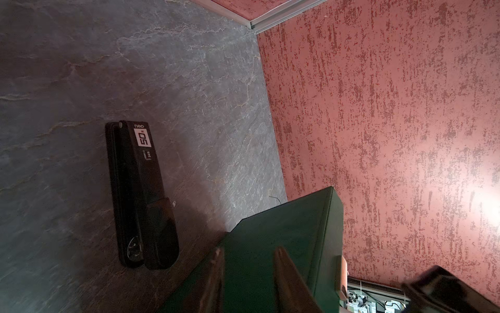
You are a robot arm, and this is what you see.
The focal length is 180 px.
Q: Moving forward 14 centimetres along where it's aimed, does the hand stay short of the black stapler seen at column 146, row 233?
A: nope
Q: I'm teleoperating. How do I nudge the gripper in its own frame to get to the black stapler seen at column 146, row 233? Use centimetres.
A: left by 9.8 centimetres / down by 5.1 centimetres / forward by 5.8 centimetres
